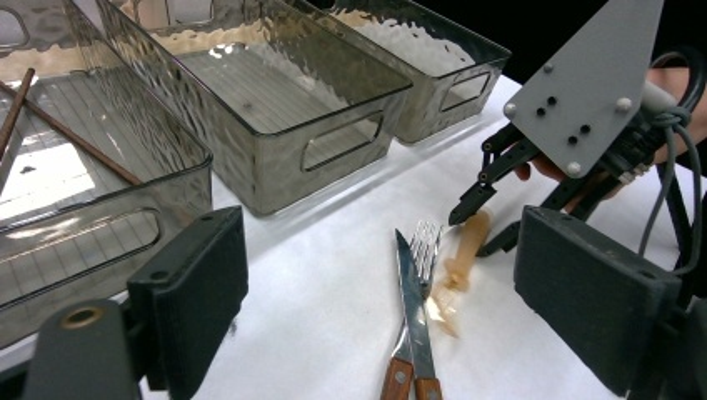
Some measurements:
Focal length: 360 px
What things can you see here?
Clear grey bins, chopsticks, a knife, a fork, a tan item in clear wrapping, a gripper and a hand
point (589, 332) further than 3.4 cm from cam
Yes
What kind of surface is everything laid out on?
Everything is on a plain white surface, like a covered tabletop.
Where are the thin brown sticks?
In the bin on the left
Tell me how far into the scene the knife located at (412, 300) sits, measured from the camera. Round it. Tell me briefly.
24 cm, roughly.
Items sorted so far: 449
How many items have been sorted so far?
So far, 449 items have been sorted.
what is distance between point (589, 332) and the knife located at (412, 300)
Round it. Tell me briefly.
About 17 cm.
